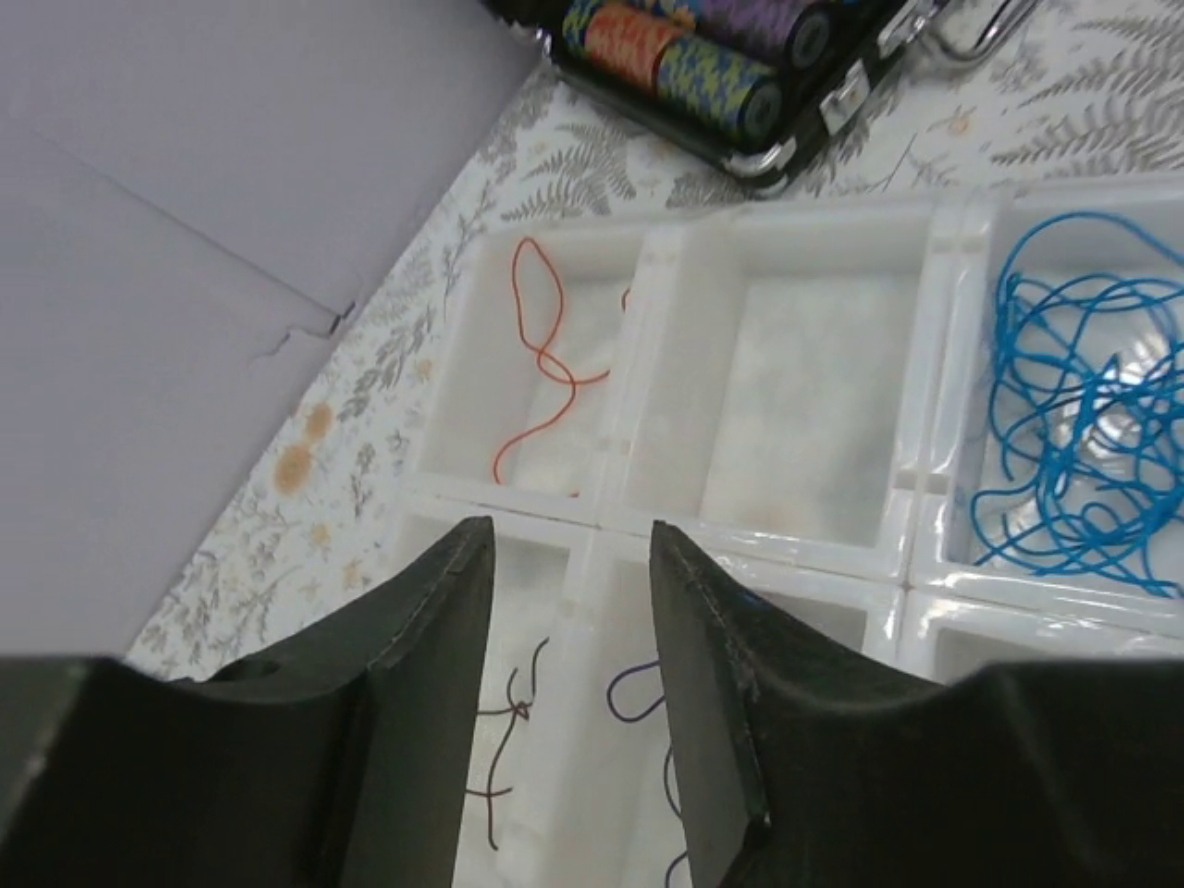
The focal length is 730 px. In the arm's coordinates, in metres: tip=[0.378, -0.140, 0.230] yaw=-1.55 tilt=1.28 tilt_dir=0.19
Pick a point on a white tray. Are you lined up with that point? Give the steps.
White tray: at (787, 407)
Spot straight below the gripper: (814, 633)
Error right in the image ~ -0.001 m
Error up in the image ~ 0.108 m
Image right, in the arm's axes = (cos(yaw), sin(yaw)) = (cos(-1.55), sin(-1.55)) = (0.021, -1.000)
Image up, in the arm's axes = (-sin(yaw), cos(yaw)) = (1.000, 0.021)
Move = error right * image right + error up * image up = -0.001 * (0.021, -1.000) + 0.108 * (1.000, 0.021) = (0.108, 0.003) m
New position = tip + move = (0.378, -0.140) + (0.108, 0.003) = (0.486, -0.137) m
Distance to move = sqrt(0.108**2 + 0.003**2) = 0.108 m
Lined up (within 0.02 m)? 0.108 >= 0.02, so no
